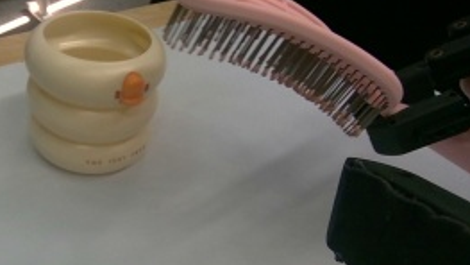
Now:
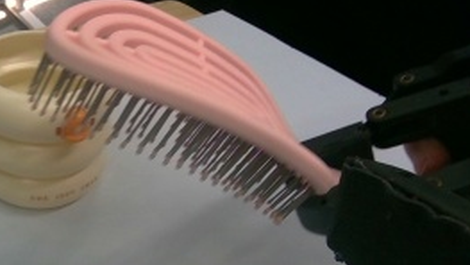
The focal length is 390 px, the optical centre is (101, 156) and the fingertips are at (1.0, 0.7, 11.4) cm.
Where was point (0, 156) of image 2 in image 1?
[60, 122]
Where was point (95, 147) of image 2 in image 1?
[144, 116]
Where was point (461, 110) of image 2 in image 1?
out of view
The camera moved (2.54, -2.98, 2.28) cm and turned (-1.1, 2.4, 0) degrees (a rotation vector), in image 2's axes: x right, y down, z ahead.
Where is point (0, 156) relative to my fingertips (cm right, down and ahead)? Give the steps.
In image 1: (60, 122)
Lens distortion: small
With the camera's turn undone = (60, 122) rotated by (1.1, -2.4, 0) degrees = (43, 114)
Shift in x = 43 − 0 = 43 px
Pixels from centre = 43 − 101 = -58 px
Depth = (focal length × move right − pixels from centre × move ahead) / shift = (390 × 2.54 − (-58) × 2.28) / 43 = (990.6 − (-132.24)) / 43 = 1122.84 / 43 = 26.1 cm
Right of the camera = (x − centre x) × depth / focal length = (0 − 101) × 26.1 / 390 = -6.8 cm
Down from the camera = (y − centre y) × depth / focal length = (156 − 156) × 26.1 / 390 = 0.0 cm
Offset = (right, down, depth) − fingertips = (-6.8, 0.0, 26.1) − (1.0, 0.7, 11.4) = (-7.8, -0.7, 14.7) cm
Between the fingers? no
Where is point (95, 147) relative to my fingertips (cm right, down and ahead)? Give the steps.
In image 1: (144, 116)
Lens distortion: small
With the camera's turn undone = (144, 116) rotated by (1.1, -2.4, 0) degrees = (128, 109)
Shift in y = 109 − 147 = -38 px
Pixels from centre = 109 − 156 = -47 px
Depth = (focal length × move down − pixels from centre × move ahead) / shift = (390 × (-2.98) − (-47) × 2.28) / (-38) = (-1162.2 − (-107.16)) / (-38) = -1055.04 / (-38) = 27.8 cm
Right of the camera = (x − centre x) × depth / focal length = (95 − 101) × 27.8 / 390 = -0.4 cm
Down from the camera = (y − centre y) × depth / focal length = (147 − 156) × 27.8 / 390 = -0.6 cm
Offset = (right, down, depth) − fingertips = (-0.4, -0.6, 27.8) − (1.0, 0.7, 11.4) = (-1.4, -1.3, 16.4) cm
Between the fingers? no
